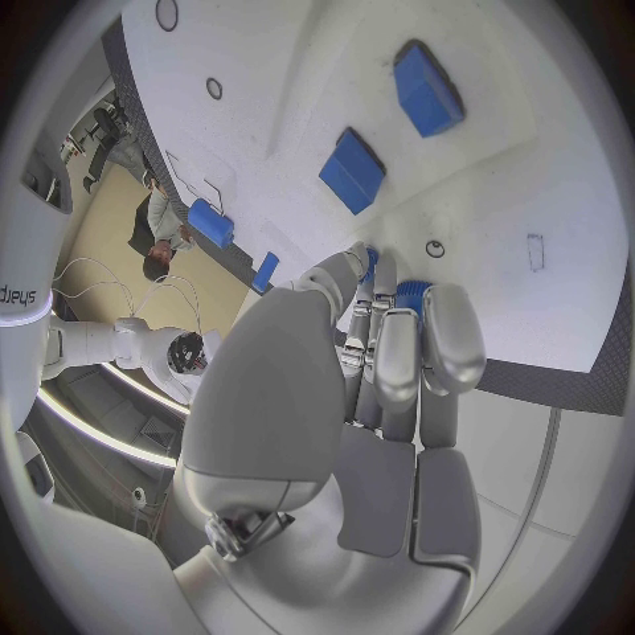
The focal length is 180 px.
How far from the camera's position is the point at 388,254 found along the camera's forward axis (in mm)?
111

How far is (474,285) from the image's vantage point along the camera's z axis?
0.083 m

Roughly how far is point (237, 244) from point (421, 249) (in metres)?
0.272

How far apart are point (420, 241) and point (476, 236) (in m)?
0.031

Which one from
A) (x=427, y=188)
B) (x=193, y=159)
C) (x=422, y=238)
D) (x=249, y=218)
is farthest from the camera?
(x=249, y=218)

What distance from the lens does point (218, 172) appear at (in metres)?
0.116

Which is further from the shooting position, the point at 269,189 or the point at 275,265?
the point at 275,265

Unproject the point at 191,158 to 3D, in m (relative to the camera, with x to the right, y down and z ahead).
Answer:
(-0.108, -0.107, 0.105)

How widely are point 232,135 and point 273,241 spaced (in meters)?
0.089

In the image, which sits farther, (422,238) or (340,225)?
(340,225)

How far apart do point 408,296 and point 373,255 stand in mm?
33

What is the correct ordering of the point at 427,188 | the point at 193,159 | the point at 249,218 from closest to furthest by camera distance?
the point at 427,188 → the point at 193,159 → the point at 249,218

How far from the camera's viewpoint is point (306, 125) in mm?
67

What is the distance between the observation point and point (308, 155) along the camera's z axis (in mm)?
76

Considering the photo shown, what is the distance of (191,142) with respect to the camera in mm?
101

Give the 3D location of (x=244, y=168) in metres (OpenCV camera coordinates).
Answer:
(-0.059, -0.092, 0.114)

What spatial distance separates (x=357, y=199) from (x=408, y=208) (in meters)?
0.033

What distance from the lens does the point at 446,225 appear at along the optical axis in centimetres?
7.0

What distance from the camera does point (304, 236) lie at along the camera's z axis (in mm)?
146

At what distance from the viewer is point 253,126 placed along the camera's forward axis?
74 millimetres

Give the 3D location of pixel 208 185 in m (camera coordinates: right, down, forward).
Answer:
(-0.094, -0.089, 0.118)

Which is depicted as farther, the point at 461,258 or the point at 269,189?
the point at 269,189
